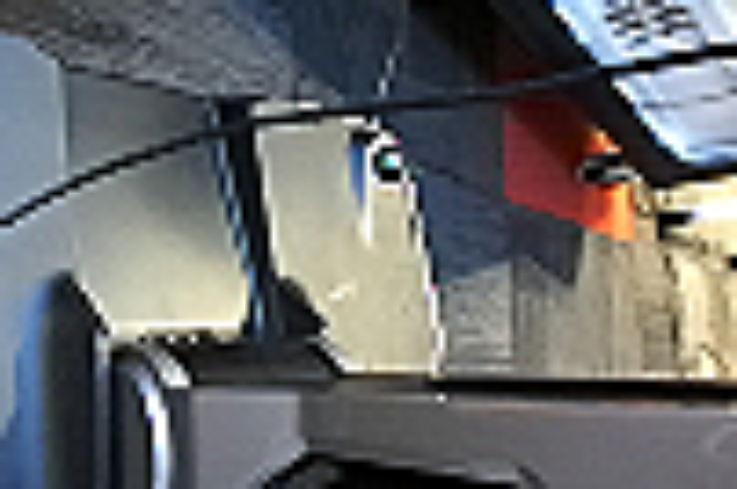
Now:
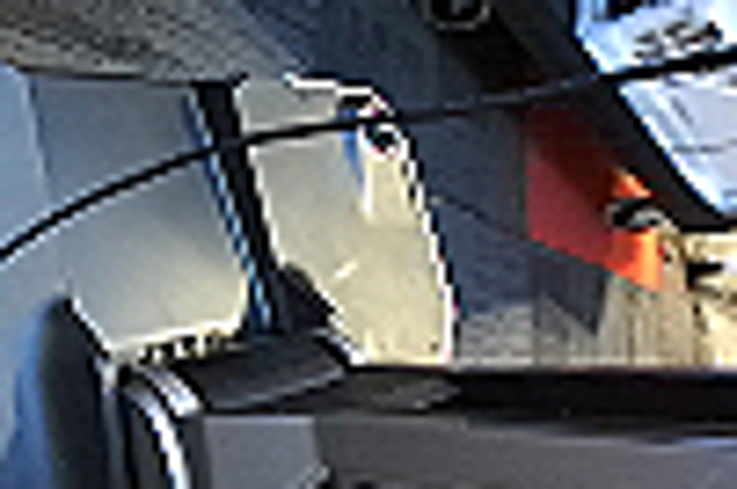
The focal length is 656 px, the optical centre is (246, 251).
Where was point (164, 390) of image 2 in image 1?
[157, 365]
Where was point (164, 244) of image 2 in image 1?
[169, 240]
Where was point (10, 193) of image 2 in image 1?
[32, 169]
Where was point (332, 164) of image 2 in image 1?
[337, 186]
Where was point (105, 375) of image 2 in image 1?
[100, 349]
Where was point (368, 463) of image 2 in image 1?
[344, 435]
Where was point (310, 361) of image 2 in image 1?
[301, 360]
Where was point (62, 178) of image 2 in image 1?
[80, 165]
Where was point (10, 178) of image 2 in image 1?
[34, 155]
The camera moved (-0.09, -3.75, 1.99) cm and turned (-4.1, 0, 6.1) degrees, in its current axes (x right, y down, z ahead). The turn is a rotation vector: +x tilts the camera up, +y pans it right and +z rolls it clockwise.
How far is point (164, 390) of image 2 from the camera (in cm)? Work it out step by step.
In image 1: (157, 365)
Lens distortion: small
Corrected for the turn = (157, 365) rotated by (4.1, 0, -6.1) degrees = (168, 326)
Parallax in y = 326 - 390 = -64 px
Pixels from centre = 326 - 251 = 75 px
Depth = (focal length * move down - pixels from centre * move ahead) / parallax = (656 * (-3.75) - 75 * 1.99) / (-64) = (-2460 - 149.25) / (-64) = -2609.25 / (-64) = 40.8 cm
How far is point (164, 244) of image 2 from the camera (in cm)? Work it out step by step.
In image 1: (169, 240)
Lens distortion: small
Corrected for the turn = (169, 240) rotated by (4.1, 0, -6.1) degrees = (166, 201)
Parallax in y = 201 - 244 = -43 px
Pixels from centre = 201 - 251 = -50 px
Depth = (focal length * move down - pixels from centre * move ahead) / parallax = (656 * (-3.75) - (-50) * 1.99) / (-43) = (-2460 - (-99.5)) / (-43) = -2360.5 / (-43) = 54.9 cm
